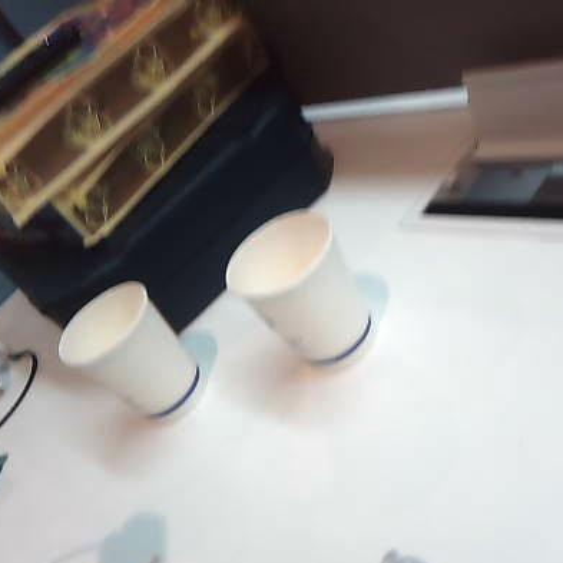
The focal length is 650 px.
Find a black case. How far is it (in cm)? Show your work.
Location: (257, 165)
Edges: (39, 308), (319, 145)
Span in the image = √((319 − 39)² + (308 − 145)²) = 324 px
True span ≈ 27.4 cm
Distance = focal length × true span / span in the image = 650 × 27.4 / 324 = 55.0 cm
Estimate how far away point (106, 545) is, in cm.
41.9
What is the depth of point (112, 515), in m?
0.437
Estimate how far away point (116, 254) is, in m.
0.501
